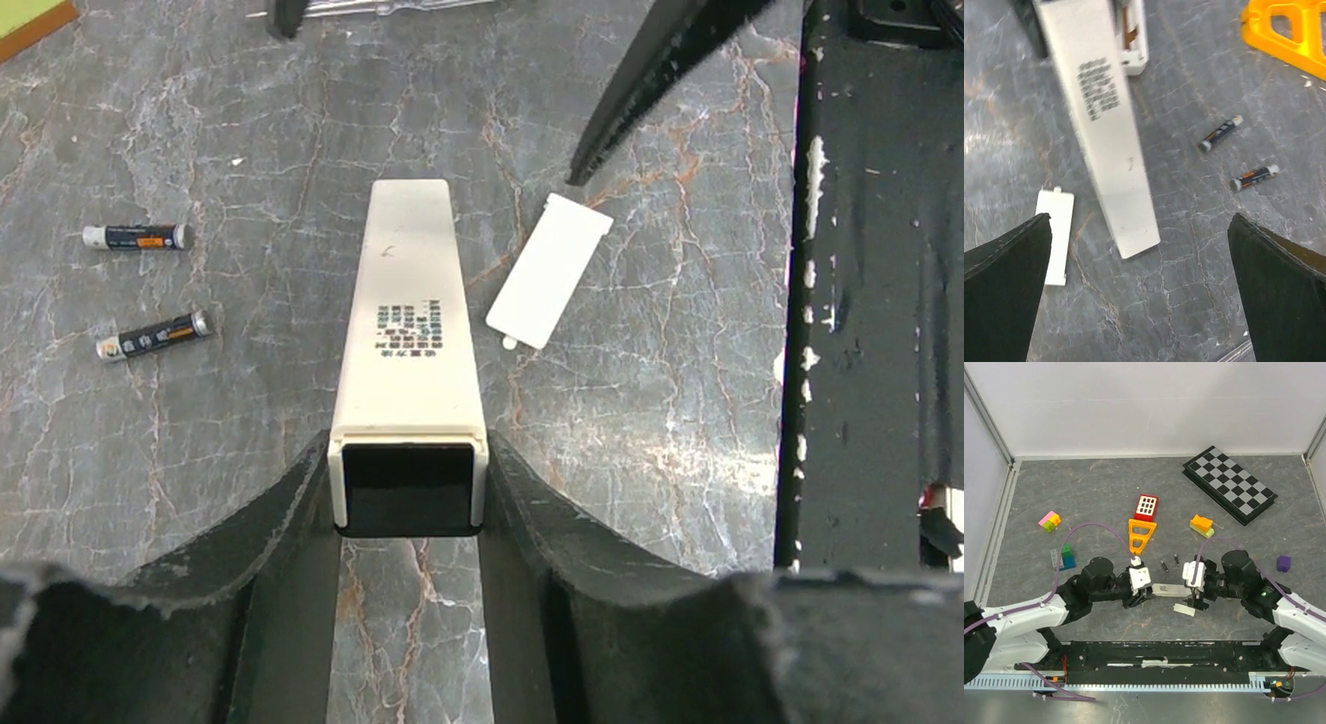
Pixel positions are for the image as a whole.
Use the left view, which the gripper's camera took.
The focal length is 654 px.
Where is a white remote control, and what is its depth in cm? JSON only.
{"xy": [410, 339], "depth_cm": 14.6}
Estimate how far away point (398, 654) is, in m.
0.21
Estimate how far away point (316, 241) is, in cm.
25.9
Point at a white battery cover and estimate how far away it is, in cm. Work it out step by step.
Location: (548, 270)
Opposite edges: (516, 260), (573, 290)
Apparent size = √((573 - 516)² + (290 - 260)²) = 64 px
True size ≈ 2.4 cm
Depth = focal length × true size / apparent size = 654 × 2.4 / 64 = 24.5 cm
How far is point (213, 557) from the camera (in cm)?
8.0
